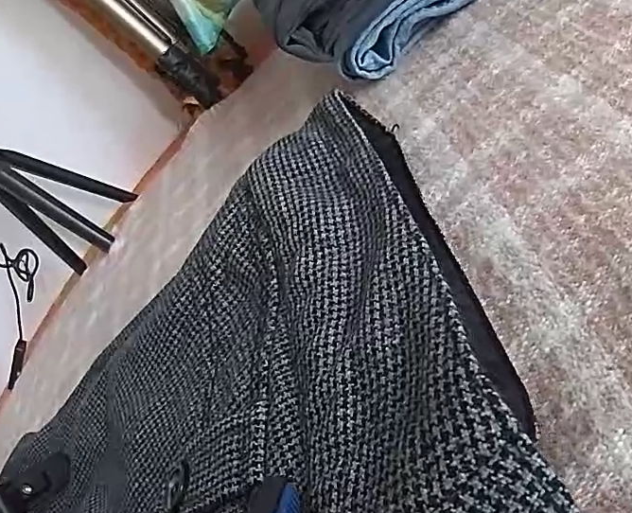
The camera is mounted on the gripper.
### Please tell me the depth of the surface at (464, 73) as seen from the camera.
237 mm

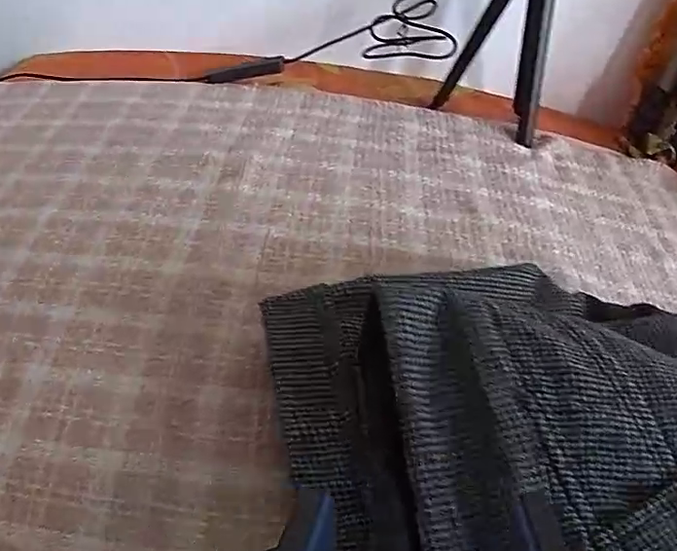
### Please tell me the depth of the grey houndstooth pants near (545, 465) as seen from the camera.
185 mm

